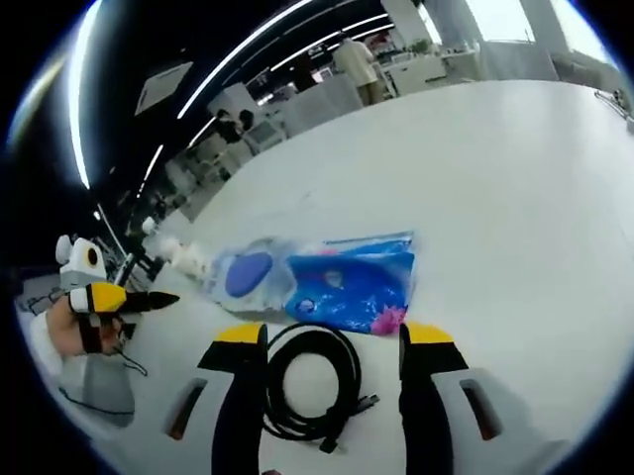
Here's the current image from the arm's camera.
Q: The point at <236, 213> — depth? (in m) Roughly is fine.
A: 0.55 m
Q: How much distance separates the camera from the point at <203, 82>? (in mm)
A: 3096 mm
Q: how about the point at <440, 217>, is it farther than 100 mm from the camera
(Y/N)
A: Y
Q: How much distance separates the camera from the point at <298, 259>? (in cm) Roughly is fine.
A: 21 cm
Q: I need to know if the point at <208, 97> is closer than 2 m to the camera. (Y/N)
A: N
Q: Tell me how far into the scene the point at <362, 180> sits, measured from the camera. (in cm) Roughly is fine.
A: 34 cm
